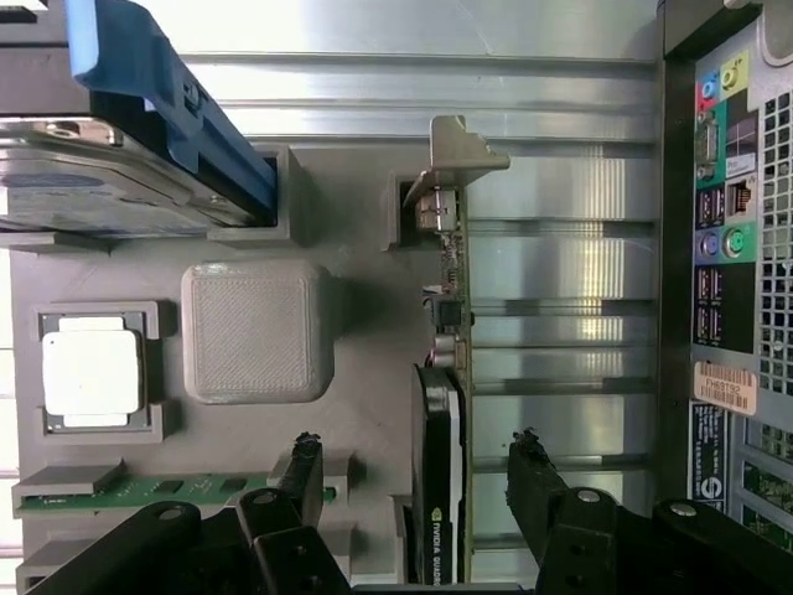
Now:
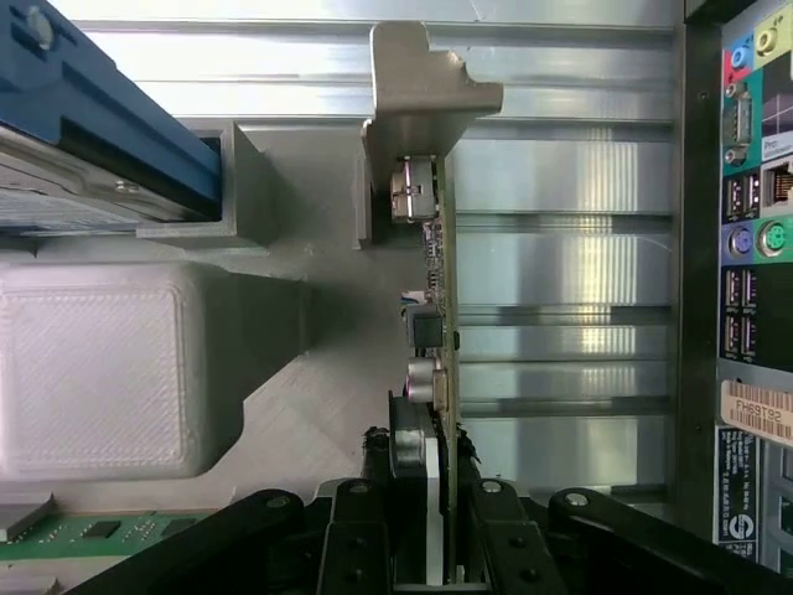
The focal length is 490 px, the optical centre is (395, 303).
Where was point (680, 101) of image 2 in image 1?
[660, 124]
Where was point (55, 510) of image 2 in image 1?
[125, 472]
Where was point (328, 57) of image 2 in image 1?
[359, 85]
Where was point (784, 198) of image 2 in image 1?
[743, 209]
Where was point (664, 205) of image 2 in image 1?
[647, 213]
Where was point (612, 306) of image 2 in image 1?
[603, 300]
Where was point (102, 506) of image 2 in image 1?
[165, 469]
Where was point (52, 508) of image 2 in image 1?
[123, 471]
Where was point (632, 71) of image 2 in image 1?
[620, 97]
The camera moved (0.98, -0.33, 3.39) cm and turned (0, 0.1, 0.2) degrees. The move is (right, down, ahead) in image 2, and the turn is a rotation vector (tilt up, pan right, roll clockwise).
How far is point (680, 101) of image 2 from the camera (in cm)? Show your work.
Match in image 1: (660, 124)
Lens distortion: small
With the camera's turn undone = (660, 124) rotated by (0, -0.1, -0.2) degrees = (658, 123)
Disparity in x = 658 - 680 = -22 px
Pixels from centre = 658 - 395 = 263 px
Depth = (focal length * move right - pixels from centre * move ahead) / disparity = (490 * 0.98 - 263 * 3.39) / (-22) = (480.2 - 891.57) / (-22) = -411.37 / (-22) = 18.7 cm
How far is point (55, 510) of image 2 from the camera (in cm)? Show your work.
Match in image 1: (125, 472)
Lens distortion: small
With the camera's turn undone = (125, 472) rotated by (0, -0.1, -0.2) degrees = (124, 473)
Disparity in x = 124 - 55 = 69 px
Pixels from centre = 124 - 395 = -271 px
Depth = (focal length * move right - pixels from centre * move ahead) / disparity = (490 * 0.98 - (-271) * 3.39) / 69 = (480.2 - (-918.69)) / 69 = 1398.89 / 69 = 20.3 cm
